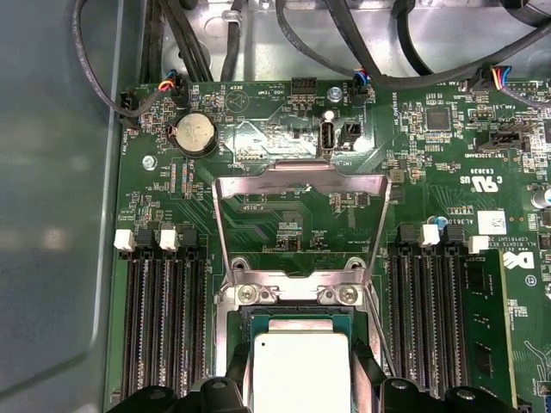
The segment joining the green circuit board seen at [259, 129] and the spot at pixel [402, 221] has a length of 0.084 m.
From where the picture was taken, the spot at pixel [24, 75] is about 0.115 m away.
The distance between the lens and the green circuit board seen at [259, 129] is 0.174 m.
